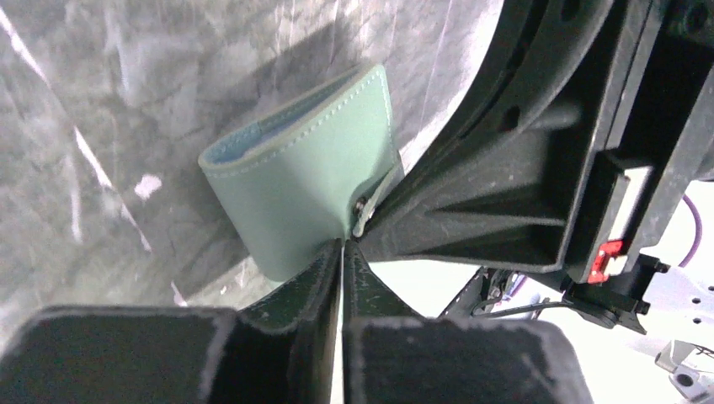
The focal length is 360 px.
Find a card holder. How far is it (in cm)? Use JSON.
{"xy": [308, 162], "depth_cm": 11.8}
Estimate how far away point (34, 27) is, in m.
0.077
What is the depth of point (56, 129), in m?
0.086
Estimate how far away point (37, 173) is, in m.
0.086
